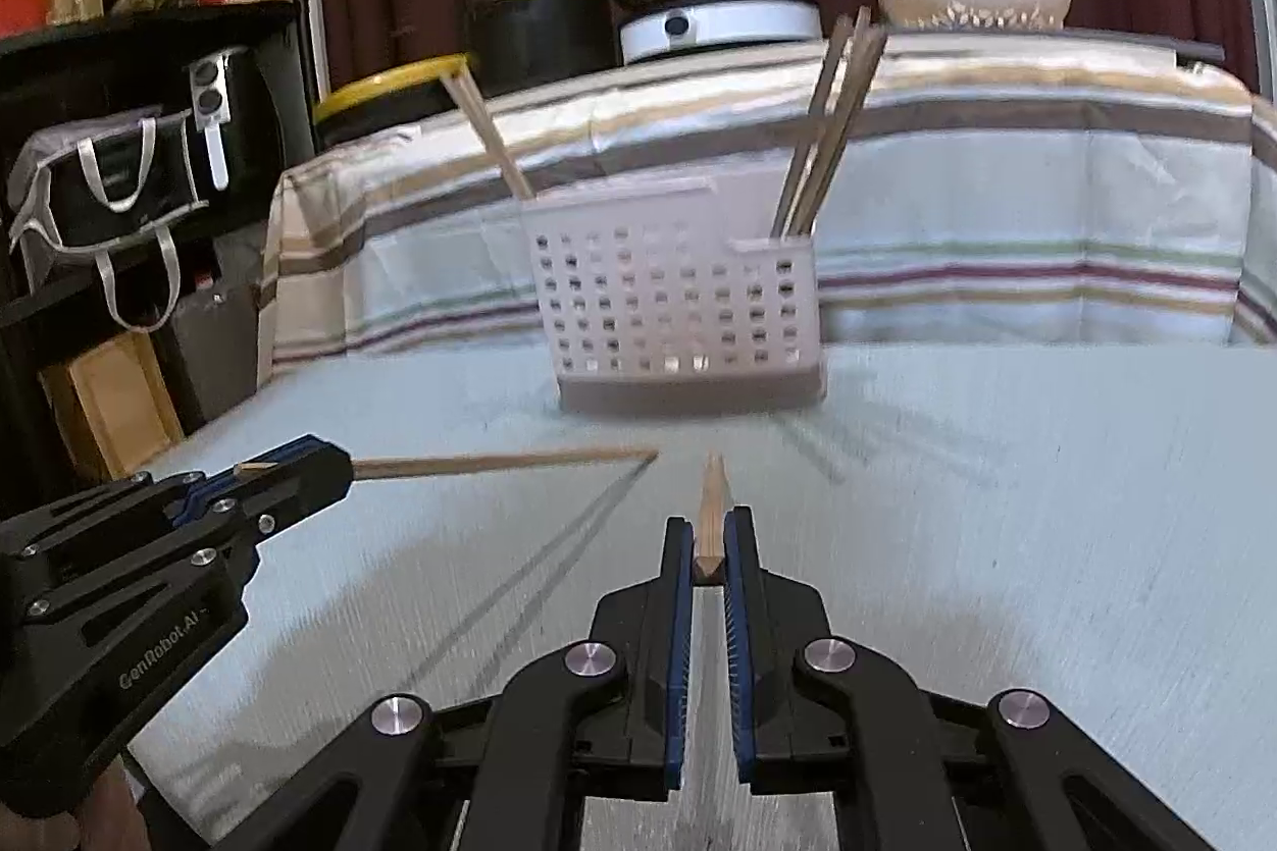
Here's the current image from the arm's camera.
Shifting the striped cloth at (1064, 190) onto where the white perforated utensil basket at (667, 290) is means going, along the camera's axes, 0.32 m left, 0.11 m down and 0.07 m back.
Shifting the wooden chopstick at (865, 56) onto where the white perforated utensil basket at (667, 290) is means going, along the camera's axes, 0.10 m left, 0.10 m down and 0.11 m forward.
